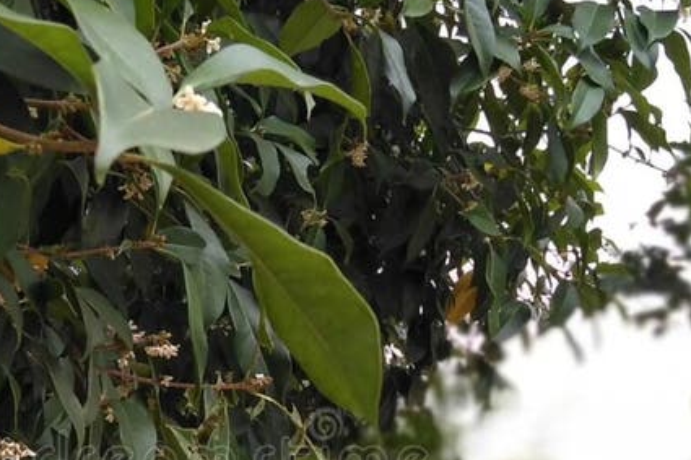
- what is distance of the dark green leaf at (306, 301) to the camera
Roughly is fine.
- 81 cm
